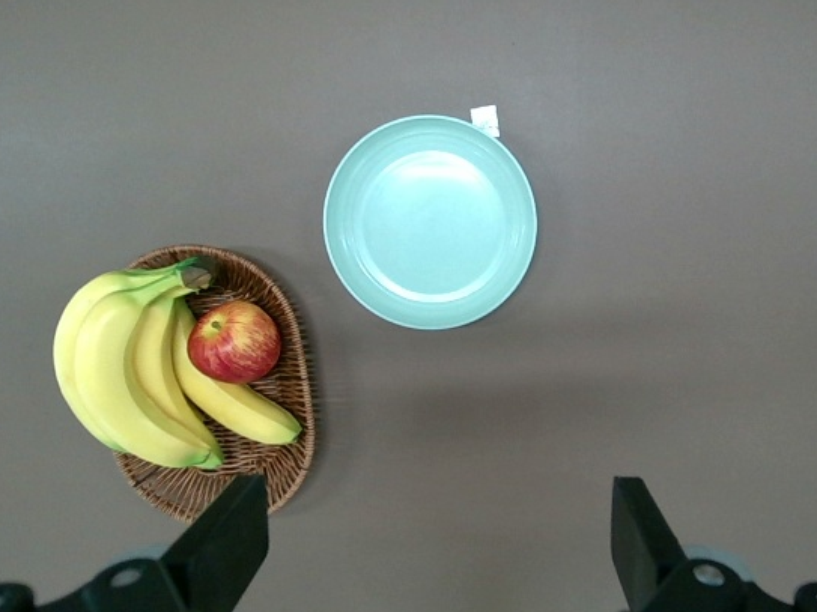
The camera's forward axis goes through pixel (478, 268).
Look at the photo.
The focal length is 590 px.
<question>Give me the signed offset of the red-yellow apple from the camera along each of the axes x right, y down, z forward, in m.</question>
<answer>-0.214, 0.064, 0.512</answer>
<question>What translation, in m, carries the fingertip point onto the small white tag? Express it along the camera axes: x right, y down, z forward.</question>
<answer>0.017, -0.207, 0.385</answer>
